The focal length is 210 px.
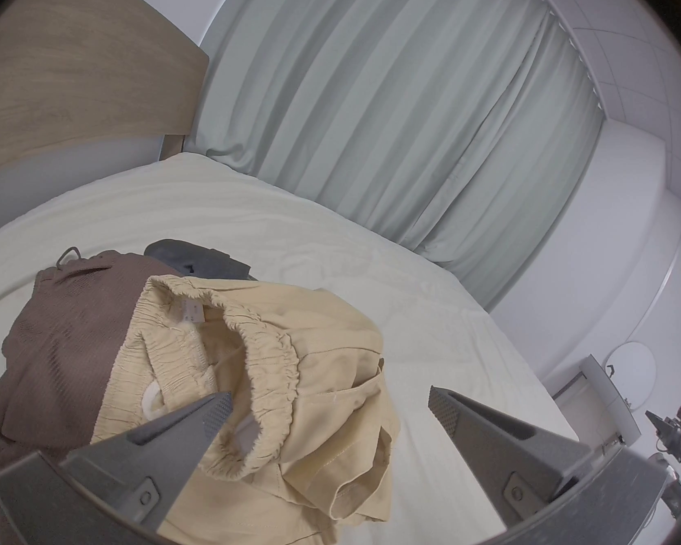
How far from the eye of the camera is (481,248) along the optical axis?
1537 millimetres

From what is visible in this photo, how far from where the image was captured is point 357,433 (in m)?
0.14

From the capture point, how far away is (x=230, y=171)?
83.0 centimetres

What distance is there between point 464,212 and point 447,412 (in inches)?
61.47

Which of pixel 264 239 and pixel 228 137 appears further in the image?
pixel 228 137

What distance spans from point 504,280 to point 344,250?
187.3 centimetres

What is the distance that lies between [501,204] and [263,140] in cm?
161.1

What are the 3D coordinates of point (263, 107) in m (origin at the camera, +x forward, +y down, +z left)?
(0.816, -0.783, 0.344)

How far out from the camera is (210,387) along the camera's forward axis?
10.9 centimetres

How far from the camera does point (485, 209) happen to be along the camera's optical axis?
1331 millimetres

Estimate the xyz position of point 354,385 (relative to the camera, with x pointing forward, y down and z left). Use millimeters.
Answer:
(144, 83, -11)

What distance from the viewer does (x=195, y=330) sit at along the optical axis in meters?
0.13

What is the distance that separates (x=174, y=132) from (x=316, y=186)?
2.437 feet

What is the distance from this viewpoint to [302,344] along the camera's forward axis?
4.53 inches

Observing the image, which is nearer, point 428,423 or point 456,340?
point 428,423

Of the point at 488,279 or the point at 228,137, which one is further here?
the point at 488,279

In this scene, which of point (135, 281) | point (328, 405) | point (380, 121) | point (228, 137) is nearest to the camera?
point (328, 405)

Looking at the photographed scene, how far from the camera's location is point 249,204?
61.4cm

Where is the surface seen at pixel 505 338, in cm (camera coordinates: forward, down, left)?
(101.4, 36.3, -96.8)

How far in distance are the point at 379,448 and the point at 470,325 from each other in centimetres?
81.2

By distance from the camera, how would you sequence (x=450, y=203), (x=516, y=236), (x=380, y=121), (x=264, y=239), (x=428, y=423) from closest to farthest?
(x=428, y=423)
(x=264, y=239)
(x=380, y=121)
(x=450, y=203)
(x=516, y=236)

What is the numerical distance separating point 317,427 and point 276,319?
7.7 cm

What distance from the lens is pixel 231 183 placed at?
2.289 ft
